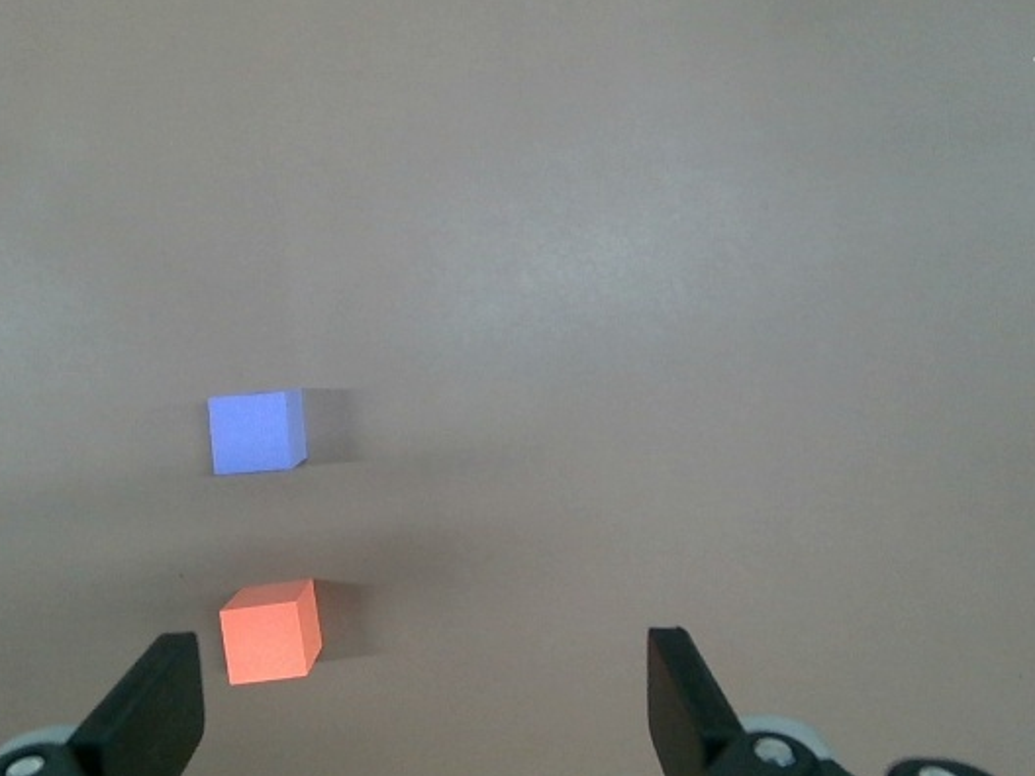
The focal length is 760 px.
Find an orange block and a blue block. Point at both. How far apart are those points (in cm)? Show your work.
Orange block: pixel (271, 637), depth ≈ 59.2 cm
Blue block: pixel (255, 428), depth ≈ 58.0 cm
Difference across the image ≈ 16.6 cm
Depth difference = 59.2 − 58.0 = 1.2 cm
Distance = √(difference across the image² + depth difference²) = √(16.6² + 1.2²) = 16.6 cm
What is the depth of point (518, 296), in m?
0.638
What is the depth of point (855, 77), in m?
0.628
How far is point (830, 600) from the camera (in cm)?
64.9
